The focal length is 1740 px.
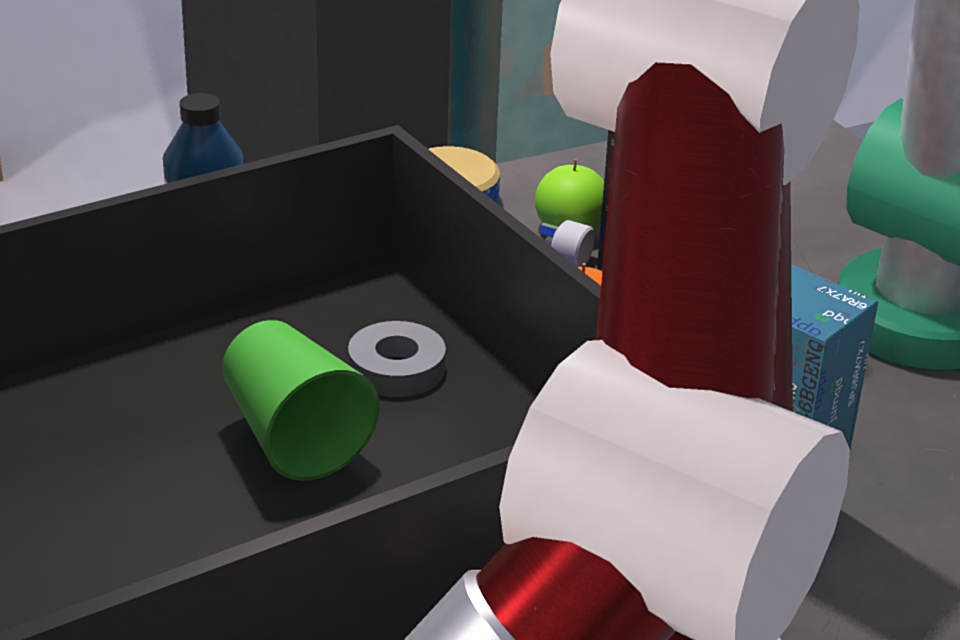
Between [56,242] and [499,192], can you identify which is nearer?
[56,242]

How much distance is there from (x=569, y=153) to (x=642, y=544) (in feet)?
3.393

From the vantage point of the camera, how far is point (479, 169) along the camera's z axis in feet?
4.872

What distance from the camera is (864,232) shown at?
1.488 metres

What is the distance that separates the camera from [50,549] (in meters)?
1.108

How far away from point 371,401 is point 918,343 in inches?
16.60

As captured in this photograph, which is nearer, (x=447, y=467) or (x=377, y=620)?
(x=377, y=620)

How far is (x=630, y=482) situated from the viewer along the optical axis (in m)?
0.585

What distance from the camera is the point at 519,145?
279.3 cm

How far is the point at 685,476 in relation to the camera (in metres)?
0.577

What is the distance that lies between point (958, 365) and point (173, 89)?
232.2cm

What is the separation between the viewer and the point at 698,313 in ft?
2.021

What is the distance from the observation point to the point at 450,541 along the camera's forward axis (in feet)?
3.338

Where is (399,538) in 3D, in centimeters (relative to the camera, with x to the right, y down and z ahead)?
(-4.6, 12.4, 99.2)

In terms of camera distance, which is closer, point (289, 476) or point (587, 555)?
point (587, 555)

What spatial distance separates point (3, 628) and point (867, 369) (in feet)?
2.148

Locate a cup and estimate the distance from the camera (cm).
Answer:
(312, 413), 121.3 cm

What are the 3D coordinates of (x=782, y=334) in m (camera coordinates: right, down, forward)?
(0.139, 0.007, 0.800)
